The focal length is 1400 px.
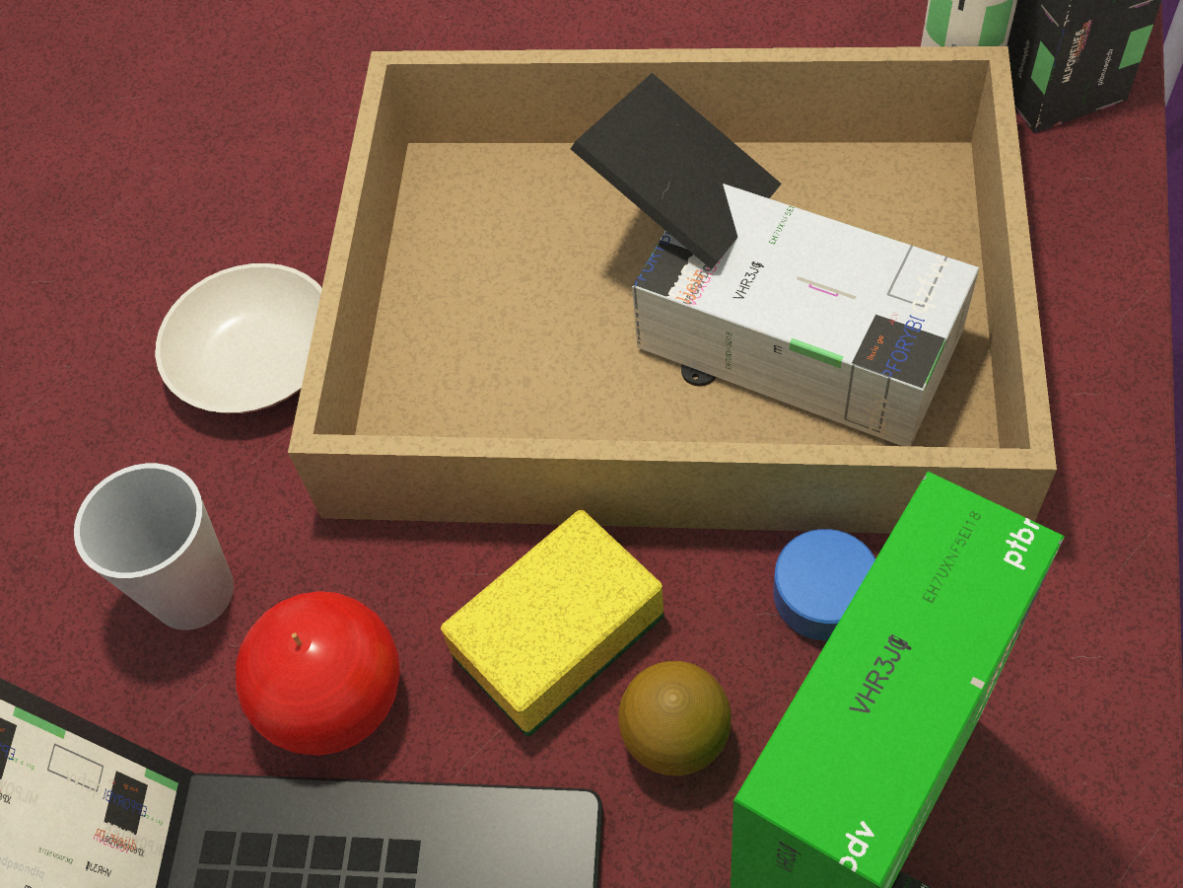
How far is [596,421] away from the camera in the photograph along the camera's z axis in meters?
0.827

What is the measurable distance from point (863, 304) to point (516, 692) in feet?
0.938

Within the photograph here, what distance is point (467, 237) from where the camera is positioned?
0.907 m

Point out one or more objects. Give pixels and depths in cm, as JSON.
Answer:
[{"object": "box", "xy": [891, 697], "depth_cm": 51.4}, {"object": "cup", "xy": [148, 535], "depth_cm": 77.2}]

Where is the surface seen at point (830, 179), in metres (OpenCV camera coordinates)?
(0.156, -0.172, 0.909)

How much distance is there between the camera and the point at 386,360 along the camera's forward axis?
0.862 metres

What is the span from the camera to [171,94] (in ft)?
3.281

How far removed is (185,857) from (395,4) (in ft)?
2.060

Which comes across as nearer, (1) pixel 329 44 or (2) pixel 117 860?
(2) pixel 117 860

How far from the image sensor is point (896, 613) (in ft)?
1.742

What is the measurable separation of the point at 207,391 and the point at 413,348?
0.420 feet

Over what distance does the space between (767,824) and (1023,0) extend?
595 millimetres

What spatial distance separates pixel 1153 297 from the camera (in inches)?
33.31

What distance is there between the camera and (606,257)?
2.921 feet

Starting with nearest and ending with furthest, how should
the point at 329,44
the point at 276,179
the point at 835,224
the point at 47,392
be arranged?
1. the point at 835,224
2. the point at 47,392
3. the point at 276,179
4. the point at 329,44

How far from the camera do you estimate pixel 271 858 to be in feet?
2.293

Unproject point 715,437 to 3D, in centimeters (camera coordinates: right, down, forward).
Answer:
(7.2, -0.4, 81.5)

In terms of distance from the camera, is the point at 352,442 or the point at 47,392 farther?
the point at 47,392
